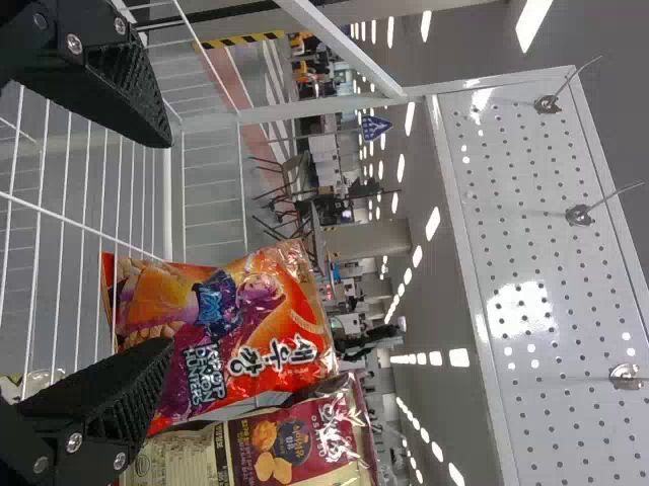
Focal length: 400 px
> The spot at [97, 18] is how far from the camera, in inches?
4.6 in
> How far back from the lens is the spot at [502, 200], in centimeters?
45.8 cm
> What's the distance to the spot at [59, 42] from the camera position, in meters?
0.104 m
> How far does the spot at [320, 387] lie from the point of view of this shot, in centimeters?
39.7 cm
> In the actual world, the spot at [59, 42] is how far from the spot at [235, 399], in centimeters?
32.8 cm
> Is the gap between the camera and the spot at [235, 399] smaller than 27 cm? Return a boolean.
false
